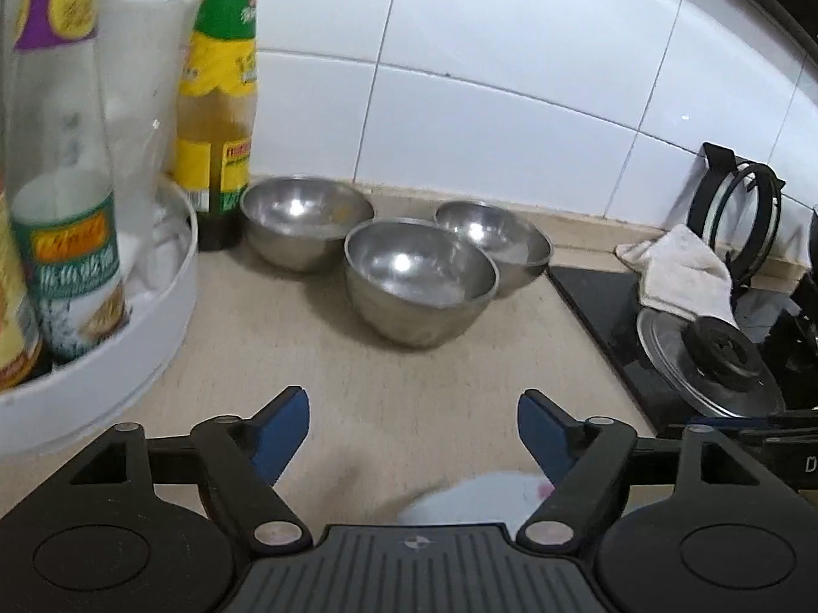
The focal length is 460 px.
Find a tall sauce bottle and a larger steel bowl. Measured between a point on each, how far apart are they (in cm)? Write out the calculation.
Tall sauce bottle: at (218, 88), depth ≈ 29.4 cm
Larger steel bowl: at (419, 282), depth ≈ 35.8 cm
Gap in the image plane ≈ 20.7 cm
Depth gap = 35.8 − 29.4 = 6.4 cm
Straight-line distance = √(gap in the image plane² + depth gap²) = √(20.7² + 6.4²) = 21.7 cm
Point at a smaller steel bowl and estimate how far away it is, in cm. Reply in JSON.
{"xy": [299, 221], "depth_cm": 39.8}
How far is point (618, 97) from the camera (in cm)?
46.9
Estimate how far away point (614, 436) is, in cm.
9.3
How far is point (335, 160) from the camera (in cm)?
44.4
